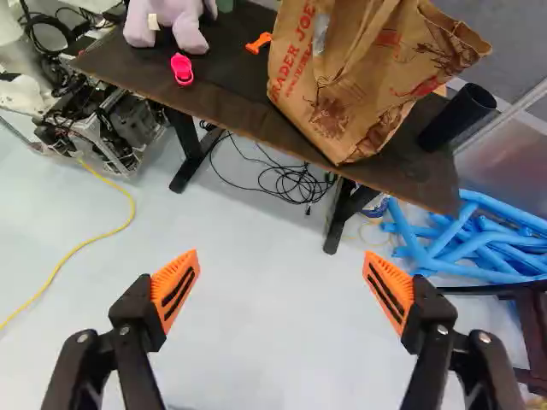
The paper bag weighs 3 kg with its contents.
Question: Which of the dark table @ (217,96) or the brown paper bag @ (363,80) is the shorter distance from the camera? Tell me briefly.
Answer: The nearer one is the brown paper bag.

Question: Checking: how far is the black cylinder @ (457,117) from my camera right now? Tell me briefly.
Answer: Its depth is about 48.9 cm.

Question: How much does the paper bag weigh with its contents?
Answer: The paper bag weighs 3 kg with its contents.

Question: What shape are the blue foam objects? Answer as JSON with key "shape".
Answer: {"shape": "long cylinder"}

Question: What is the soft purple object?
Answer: It is a stuffed toy.

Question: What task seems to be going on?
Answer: No clear task is under way; the gripper is open and holding nothing.

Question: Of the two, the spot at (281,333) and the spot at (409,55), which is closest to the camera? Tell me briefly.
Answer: It looks like the spot at (409,55) is nearer.

